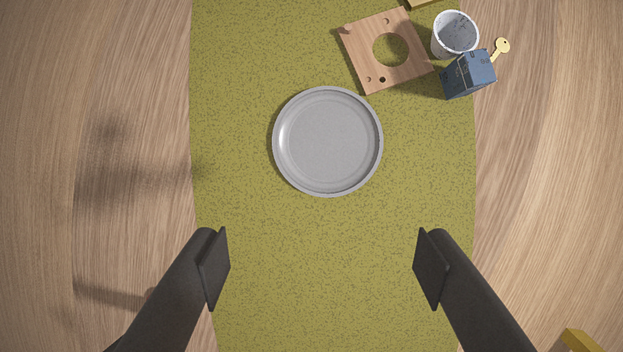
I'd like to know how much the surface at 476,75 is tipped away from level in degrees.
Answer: 0
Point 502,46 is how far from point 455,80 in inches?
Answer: 5.0
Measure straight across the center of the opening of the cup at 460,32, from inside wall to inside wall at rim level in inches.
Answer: 2.0
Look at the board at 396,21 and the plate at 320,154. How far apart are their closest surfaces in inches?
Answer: 0.3
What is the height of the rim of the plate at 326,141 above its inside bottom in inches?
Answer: 0.4
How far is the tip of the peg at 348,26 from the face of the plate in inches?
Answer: 0.6
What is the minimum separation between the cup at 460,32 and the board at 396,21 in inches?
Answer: 0.3
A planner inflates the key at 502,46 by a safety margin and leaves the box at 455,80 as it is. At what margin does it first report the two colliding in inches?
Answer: 2.0
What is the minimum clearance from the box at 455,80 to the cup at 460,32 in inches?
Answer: 0.2
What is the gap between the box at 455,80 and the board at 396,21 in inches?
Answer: 0.3
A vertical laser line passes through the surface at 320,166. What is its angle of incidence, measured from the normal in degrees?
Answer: 0
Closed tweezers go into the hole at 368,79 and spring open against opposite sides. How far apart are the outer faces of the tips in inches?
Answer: 0.3
